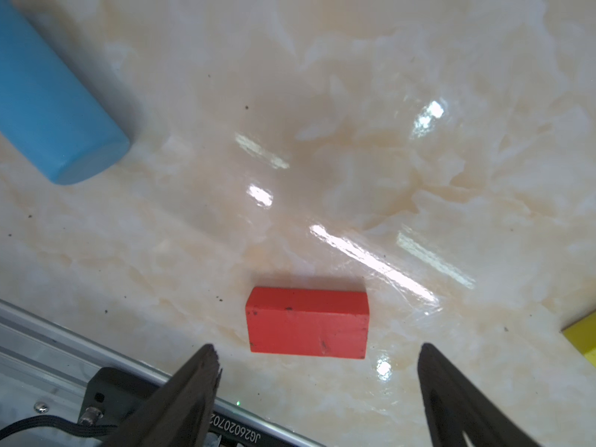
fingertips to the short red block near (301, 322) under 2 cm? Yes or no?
No.

